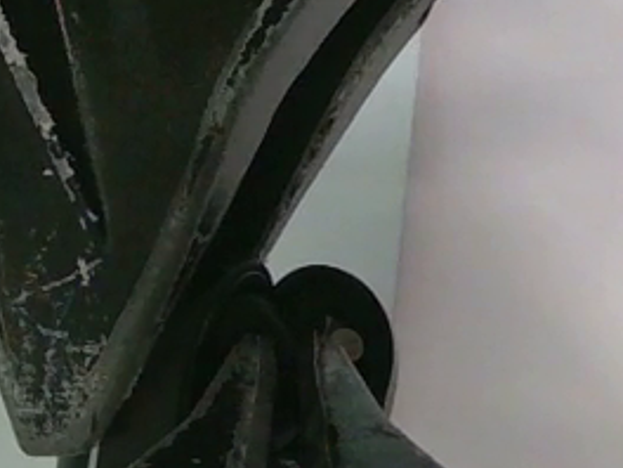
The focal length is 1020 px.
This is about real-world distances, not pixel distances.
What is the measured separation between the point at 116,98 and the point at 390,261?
57.7 cm

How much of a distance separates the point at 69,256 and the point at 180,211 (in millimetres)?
18

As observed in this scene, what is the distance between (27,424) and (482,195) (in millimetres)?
545

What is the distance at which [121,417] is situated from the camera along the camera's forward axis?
14.3 cm

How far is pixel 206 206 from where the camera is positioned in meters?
0.123

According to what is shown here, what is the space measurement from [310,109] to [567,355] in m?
0.504

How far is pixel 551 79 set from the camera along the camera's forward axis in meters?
0.637

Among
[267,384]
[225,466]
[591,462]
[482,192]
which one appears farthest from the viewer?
[482,192]

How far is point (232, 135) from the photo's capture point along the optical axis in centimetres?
11.8

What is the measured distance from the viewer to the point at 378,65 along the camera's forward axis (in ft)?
0.505

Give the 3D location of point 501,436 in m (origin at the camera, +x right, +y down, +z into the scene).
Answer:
(0.120, 0.128, 0.646)

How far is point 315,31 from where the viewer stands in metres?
0.117

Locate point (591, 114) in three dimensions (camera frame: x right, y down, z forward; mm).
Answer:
(169, -72, 619)

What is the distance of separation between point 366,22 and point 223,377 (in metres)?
0.057

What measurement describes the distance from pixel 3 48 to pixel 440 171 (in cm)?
58.1

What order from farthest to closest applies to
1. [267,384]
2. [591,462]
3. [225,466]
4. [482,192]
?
[482,192] → [591,462] → [267,384] → [225,466]

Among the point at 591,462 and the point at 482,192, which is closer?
the point at 591,462

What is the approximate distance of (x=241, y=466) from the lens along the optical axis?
0.306 feet

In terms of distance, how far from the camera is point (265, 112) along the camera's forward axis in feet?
0.401

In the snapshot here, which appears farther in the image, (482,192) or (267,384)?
(482,192)

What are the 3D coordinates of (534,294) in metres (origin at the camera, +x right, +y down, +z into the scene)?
(0.139, 0.038, 0.637)

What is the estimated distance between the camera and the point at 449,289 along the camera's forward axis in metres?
0.676

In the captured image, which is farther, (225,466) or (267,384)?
(267,384)
